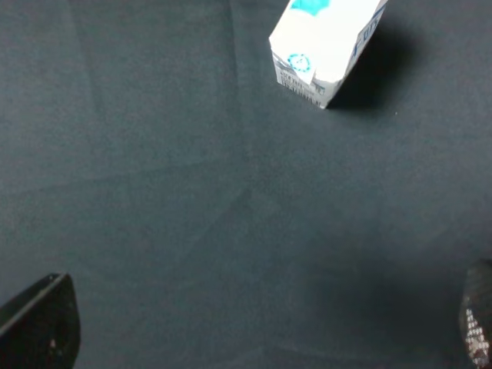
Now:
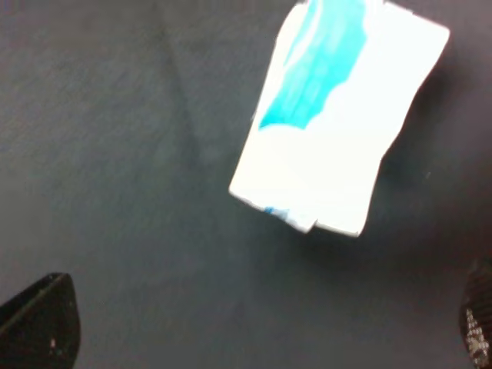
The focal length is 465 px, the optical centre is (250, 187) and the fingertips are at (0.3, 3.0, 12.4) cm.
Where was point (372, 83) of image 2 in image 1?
out of view
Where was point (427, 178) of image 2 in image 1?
[394, 115]
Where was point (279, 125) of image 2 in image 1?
[301, 11]
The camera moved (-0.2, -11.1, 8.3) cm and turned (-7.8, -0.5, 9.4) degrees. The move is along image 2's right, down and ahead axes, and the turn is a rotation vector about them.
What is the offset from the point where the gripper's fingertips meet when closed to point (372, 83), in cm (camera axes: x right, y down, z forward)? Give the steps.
Match in image 1: out of view, so can't triangulate
Depth by eye ≈ 14.4 cm
Right of the camera = (x − centre x) × depth ÷ focal length = (372 − 250) × 14.4 ÷ 465 = 3.8 cm
Down from the camera = (y − centre y) × depth ÷ focal length = (83 − 187) × 14.4 ÷ 465 = -3.2 cm
Offset = (right, down, depth) − fingertips = (3.8, -3.2, 14.4) − (0.3, 3.0, 12.4) = (3.5, -6.2, 2.0) cm
Between the fingers? no
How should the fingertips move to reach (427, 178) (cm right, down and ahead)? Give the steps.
Match in image 1: (394, 115)
Lens distortion: small
With the camera's turn undone = (394, 115) rotated by (7.8, 0.5, -9.4) degrees = (384, 24)
Shift in y = 24 − 178 = -154 px
Pixels from centre = 24 − 187 = -163 px
Depth = (focal length × move down − pixels from centre × move ahead) ÷ shift = (465 × (-11.1) − (-163) × 8.3) ÷ (-154) = (-5161.5 − (-1352.9)) ÷ (-154) = -3808.6 ÷ (-154) = 24.7 cm
Right of the camera = (x − centre x) × depth ÷ focal length = (427 − 250) × 24.7 ÷ 465 = 9.4 cm
Down from the camera = (y − centre y) × depth ÷ focal length = (178 − 187) × 24.7 ÷ 465 = -0.5 cm
Offset = (right, down, depth) − fingertips = (9.4, -0.5, 24.7) − (0.3, 3.0, 12.4) = (9.1, -3.5, 12.3) cm
Between the fingers? no
